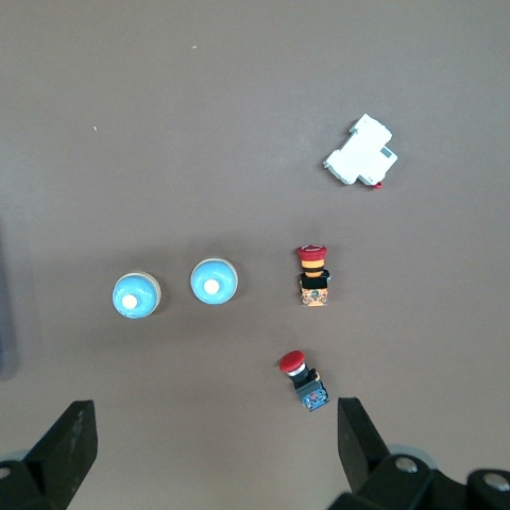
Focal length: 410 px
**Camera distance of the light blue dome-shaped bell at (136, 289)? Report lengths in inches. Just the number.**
21.0

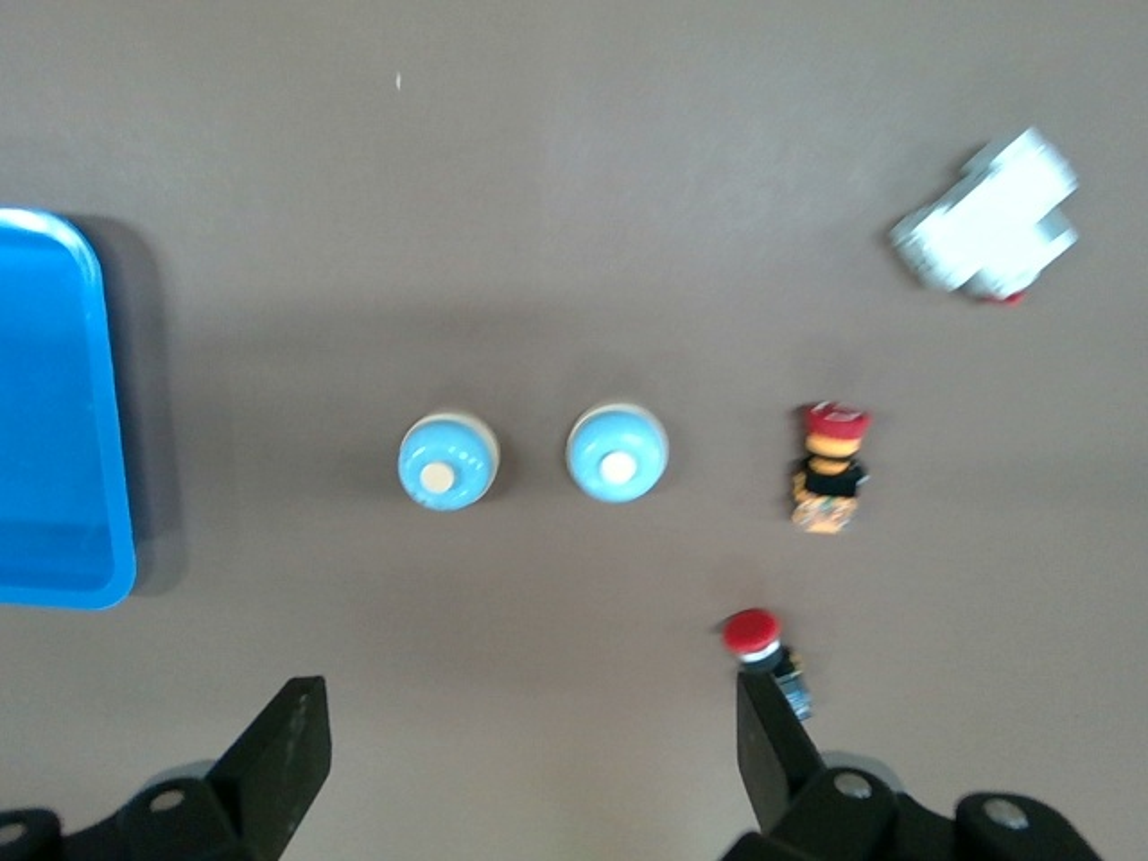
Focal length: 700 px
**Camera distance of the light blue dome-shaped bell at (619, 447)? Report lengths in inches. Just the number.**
16.3

